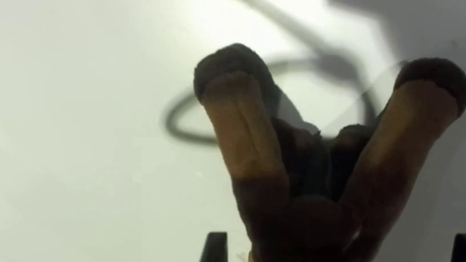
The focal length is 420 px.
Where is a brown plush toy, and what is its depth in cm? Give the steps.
Pixel: (309, 254)
Opposite edges: (203, 107), (401, 211)
Span in the image = sqrt((401 - 203)^2 + (211 - 107)^2) = 224 px
Real span ≈ 9.5 cm
Distance = focal length * real span / span in the image = 420 * 9.5 / 224 = 17.8 cm
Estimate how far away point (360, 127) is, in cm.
21.1
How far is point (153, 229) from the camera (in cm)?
26.7
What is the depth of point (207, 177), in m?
0.244
